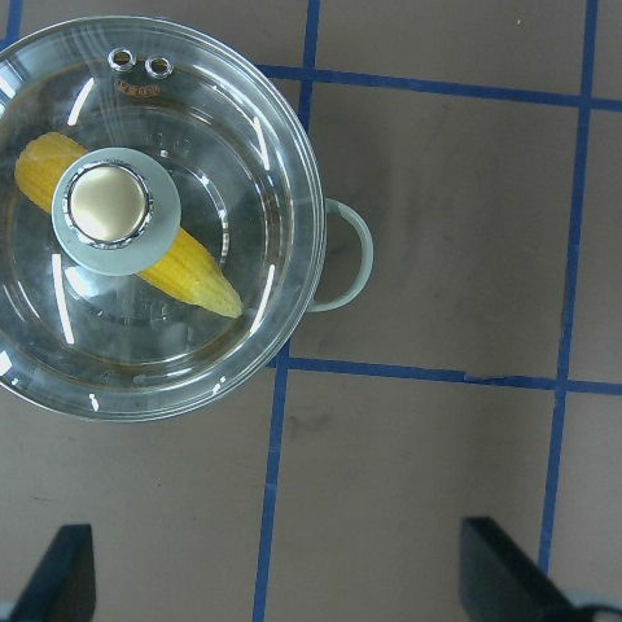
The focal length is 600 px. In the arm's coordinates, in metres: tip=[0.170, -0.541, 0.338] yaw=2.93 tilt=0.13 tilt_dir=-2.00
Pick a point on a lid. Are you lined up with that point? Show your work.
Lid: pixel (193, 275)
Spot straight below the gripper: (232, 396)
Gap right in the image ~ -0.028 m
Gap up in the image ~ 0.092 m
Image right, in the arm's axes = (cos(yaw), sin(yaw)) = (cos(2.93), sin(2.93)) = (-0.978, 0.210)
Image up, in the arm's axes = (-sin(yaw), cos(yaw)) = (-0.210, -0.978)
Move = gap right * image right + gap up * image up = -0.028 * (-0.978, 0.210) + 0.092 * (-0.210, -0.978) = (0.008, -0.096) m
New position = tip + move = (0.170, -0.541) + (0.008, -0.096) = (0.178, -0.637) m
Distance to move = sqrt(0.008**2 + (-0.096)**2) = 0.096 m
Lined up (within 0.02 m)? 0.096 >= 0.02, so no
